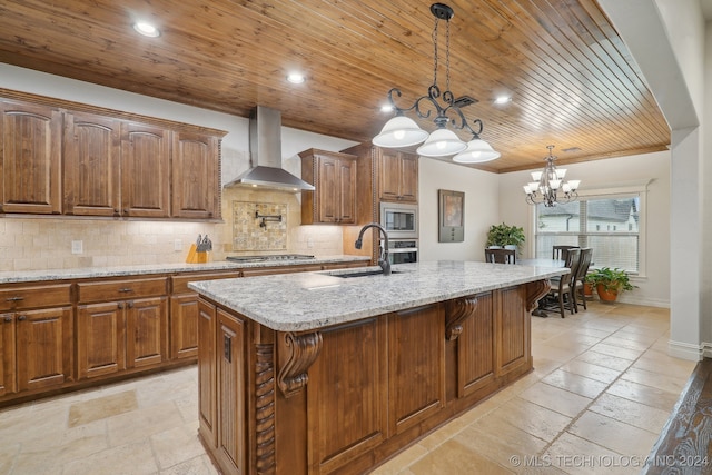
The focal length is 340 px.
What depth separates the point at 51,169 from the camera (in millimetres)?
2828

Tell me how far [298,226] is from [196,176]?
1538 millimetres

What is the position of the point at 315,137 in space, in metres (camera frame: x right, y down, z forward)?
(-0.59, -1.45, 4.89)

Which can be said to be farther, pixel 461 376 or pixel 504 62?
pixel 504 62

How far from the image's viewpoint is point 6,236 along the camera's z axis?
2.93 meters

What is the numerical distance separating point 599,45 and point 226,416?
12.3 feet

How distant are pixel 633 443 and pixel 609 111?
3.83 m

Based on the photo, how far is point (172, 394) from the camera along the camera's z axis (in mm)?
2740

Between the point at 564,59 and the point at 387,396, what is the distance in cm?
316

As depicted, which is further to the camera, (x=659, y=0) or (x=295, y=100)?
(x=295, y=100)

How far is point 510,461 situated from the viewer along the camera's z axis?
6.16 feet

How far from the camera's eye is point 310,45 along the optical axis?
2.72 metres

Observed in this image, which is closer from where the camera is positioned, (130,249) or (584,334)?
(130,249)

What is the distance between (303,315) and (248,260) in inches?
106

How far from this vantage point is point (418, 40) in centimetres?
266

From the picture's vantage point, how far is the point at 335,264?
4.24 meters

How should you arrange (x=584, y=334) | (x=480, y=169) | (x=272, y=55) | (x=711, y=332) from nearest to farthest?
1. (x=272, y=55)
2. (x=711, y=332)
3. (x=584, y=334)
4. (x=480, y=169)

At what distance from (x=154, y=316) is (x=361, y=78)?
2.97 m

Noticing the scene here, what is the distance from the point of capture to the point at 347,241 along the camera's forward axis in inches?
201

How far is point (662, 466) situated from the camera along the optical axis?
1815mm

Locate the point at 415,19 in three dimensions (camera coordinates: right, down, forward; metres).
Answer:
(0.42, -1.55, 2.40)

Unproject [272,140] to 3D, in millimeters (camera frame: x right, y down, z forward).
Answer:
(-1027, -1183, 4121)

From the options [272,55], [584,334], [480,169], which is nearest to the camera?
[272,55]
